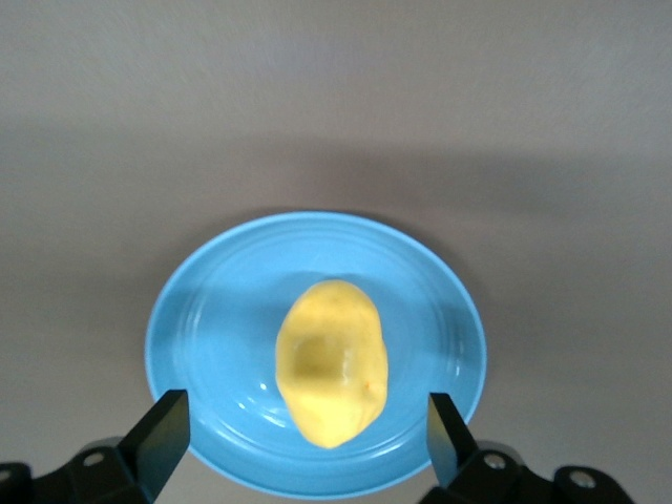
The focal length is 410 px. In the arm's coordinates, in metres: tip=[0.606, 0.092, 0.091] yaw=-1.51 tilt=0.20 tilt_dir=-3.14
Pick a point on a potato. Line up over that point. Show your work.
Potato: at (331, 359)
Spot straight below the gripper: (316, 352)
Error right in the image ≈ 0.007 m
Error up in the image ≈ -0.003 m
Image right, in the arm's axes = (cos(yaw), sin(yaw)) = (cos(-1.51), sin(-1.51)) = (0.061, -0.998)
Image up, in the arm's axes = (-sin(yaw), cos(yaw)) = (0.998, 0.061)
Move = error right × image right + error up × image up = 0.007 × (0.061, -0.998) + (-0.003) × (0.998, 0.061) = (-0.003, -0.007) m
Goal = tip + move = (0.606, 0.092) + (-0.003, -0.007) = (0.603, 0.085) m
Length of the move = √((-0.003)² + (-0.007)²) = 0.008 m
Already lined up (within 0.02 m)? 0.008 < 0.02, so yes
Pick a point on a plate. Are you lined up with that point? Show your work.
Plate: at (198, 336)
Spot straight below the gripper: (316, 352)
Error right in the image ≈ -0.075 m
Error up in the image ≈ -0.016 m (measured in the arm's xy plane; from this camera angle, the point appears above the landing spot)
Image right, in the arm's axes = (cos(yaw), sin(yaw)) = (cos(-1.51), sin(-1.51)) = (0.061, -0.998)
Image up, in the arm's axes = (-sin(yaw), cos(yaw)) = (0.998, 0.061)
Move = error right × image right + error up × image up = -0.075 × (0.061, -0.998) + (-0.016) × (0.998, 0.061) = (-0.021, 0.074) m
Goal = tip + move = (0.606, 0.092) + (-0.021, 0.074) = (0.585, 0.166) m
Length of the move = √((-0.021)² + 0.074²) = 0.077 m
Lined up (within 0.02 m)? 0.077 ≥ 0.02, so no
